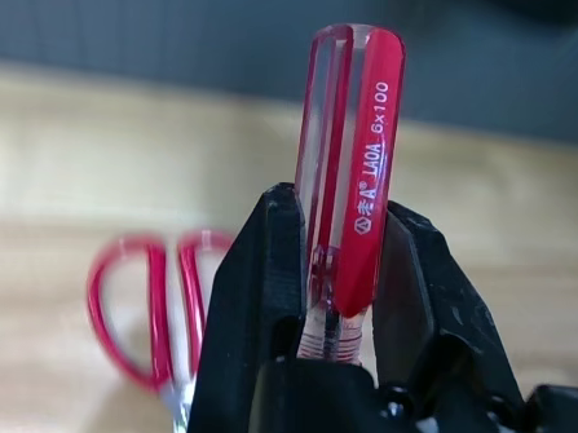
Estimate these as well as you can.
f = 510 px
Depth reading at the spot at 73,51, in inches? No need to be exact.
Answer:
12
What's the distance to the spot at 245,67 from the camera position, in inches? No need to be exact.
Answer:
13
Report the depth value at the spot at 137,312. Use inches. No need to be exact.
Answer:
12
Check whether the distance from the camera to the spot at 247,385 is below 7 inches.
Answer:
Yep.
